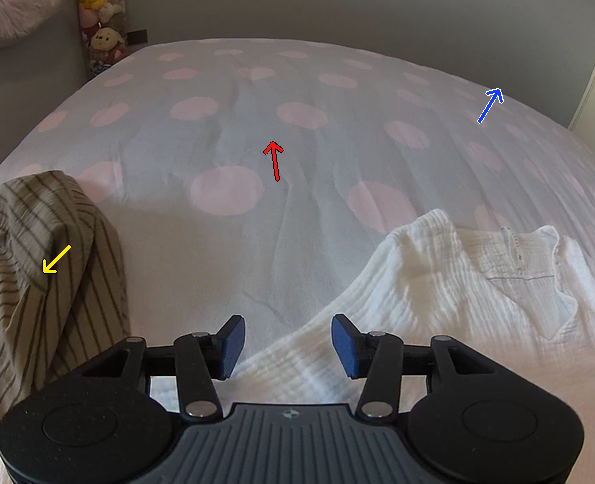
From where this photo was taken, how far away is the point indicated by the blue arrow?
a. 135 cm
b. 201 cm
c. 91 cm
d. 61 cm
a
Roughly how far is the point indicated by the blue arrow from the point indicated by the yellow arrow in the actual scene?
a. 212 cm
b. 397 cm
a
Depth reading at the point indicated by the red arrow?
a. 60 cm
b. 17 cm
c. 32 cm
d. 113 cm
c
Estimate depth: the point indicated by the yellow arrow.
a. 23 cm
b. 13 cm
b
